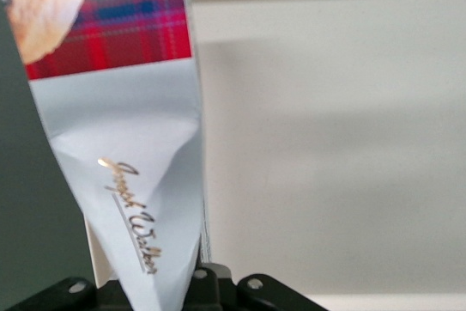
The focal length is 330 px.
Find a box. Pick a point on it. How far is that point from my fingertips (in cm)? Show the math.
Where the fingertips would meet: pixel (172, 244), depth ~ 16.3 cm
Box: pixel (121, 158), depth ~ 7.6 cm
Forward = object depth - fingertip depth = 7.6 - 16.3 = -8.7 cm
Right of the fingertips ~ -0.5 cm
Down from the fingertips ~ -4.8 cm
Straight-line distance = sqrt(forward**2 + right**2 + down**2) = sqrt((-8.7)**2 + (-0.5)**2 + (-4.8)**2) = 9.9 cm
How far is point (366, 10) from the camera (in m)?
0.225
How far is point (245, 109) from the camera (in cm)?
24.8
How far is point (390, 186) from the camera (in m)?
0.266
